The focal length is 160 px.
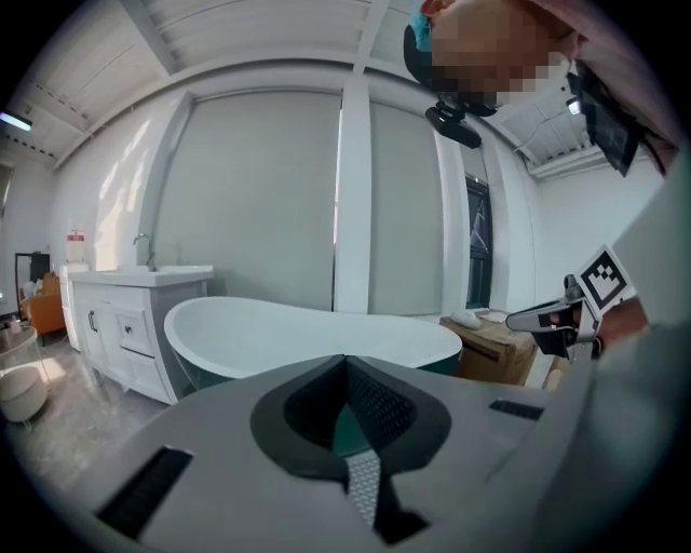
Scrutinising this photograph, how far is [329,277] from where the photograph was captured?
3.858 ft

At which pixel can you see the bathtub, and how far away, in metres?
(313, 334), 0.934 metres

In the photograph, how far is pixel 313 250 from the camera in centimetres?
114.2

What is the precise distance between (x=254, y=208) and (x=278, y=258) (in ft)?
1.337

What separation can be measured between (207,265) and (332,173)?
3.795 feet

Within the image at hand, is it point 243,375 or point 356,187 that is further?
point 356,187

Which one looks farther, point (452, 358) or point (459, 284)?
point (459, 284)

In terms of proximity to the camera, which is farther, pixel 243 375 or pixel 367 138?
pixel 367 138

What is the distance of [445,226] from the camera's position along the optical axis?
4.364 ft

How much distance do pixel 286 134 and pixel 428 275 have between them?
1680 millimetres

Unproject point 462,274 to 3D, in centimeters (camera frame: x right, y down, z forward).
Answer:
(98.1, -1.5, 118.6)

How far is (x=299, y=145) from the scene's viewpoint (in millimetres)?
1052

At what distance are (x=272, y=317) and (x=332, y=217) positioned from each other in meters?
0.786

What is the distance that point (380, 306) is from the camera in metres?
1.283

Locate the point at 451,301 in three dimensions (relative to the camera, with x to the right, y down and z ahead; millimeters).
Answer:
(935, 220, 1267)

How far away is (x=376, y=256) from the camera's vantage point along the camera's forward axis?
124.8cm

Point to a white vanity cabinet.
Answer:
(124, 323)

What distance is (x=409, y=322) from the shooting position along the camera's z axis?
101.4 centimetres

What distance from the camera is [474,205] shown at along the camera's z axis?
62.53 inches
